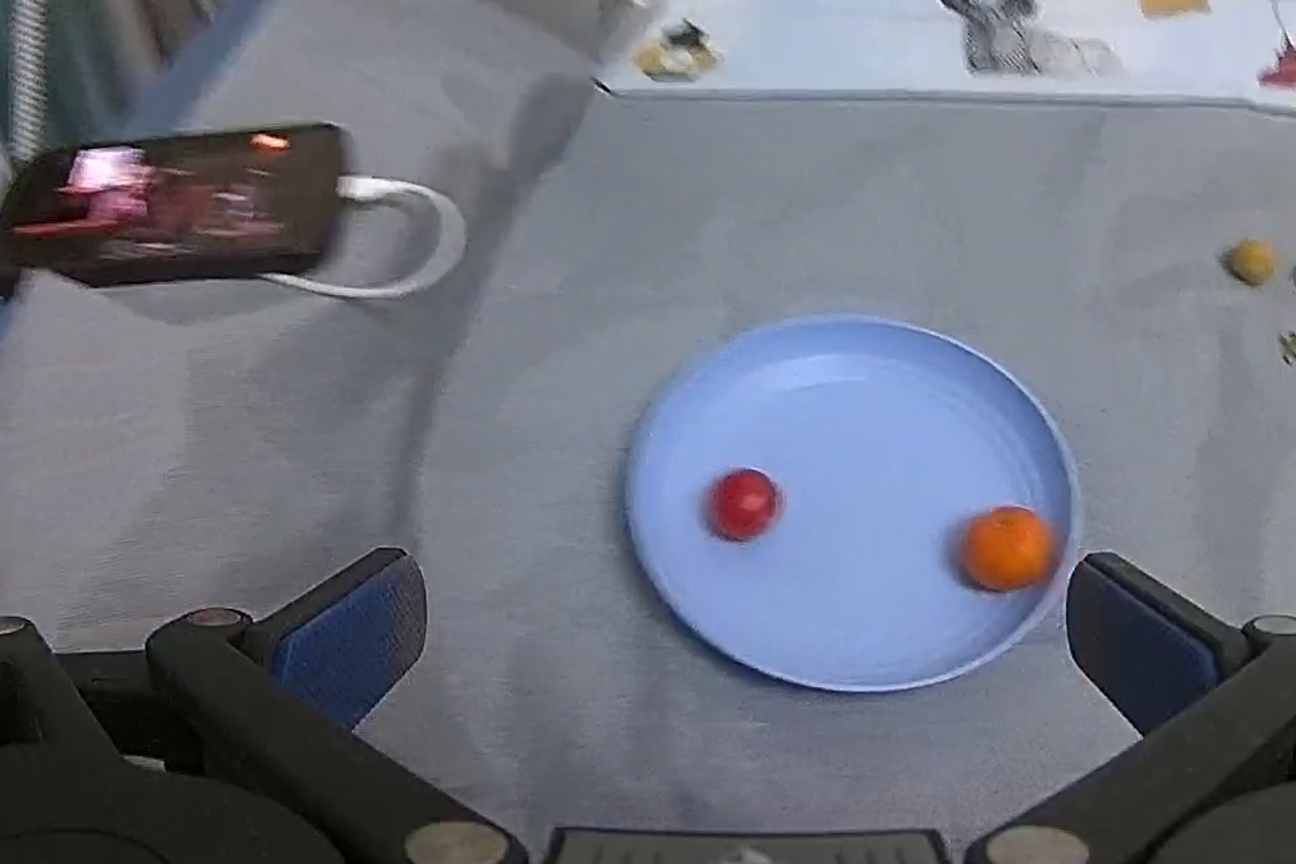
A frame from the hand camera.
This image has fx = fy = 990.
[request] Is the blue plate's width bigger than 11 centimeters?
[reply] yes
[request] Compute the depth of the blue plate in camera coordinates.
[reply] 46.7 centimeters
[request] How far into the scene is the phone, counting from the camera?
[reply] 34.5 centimeters
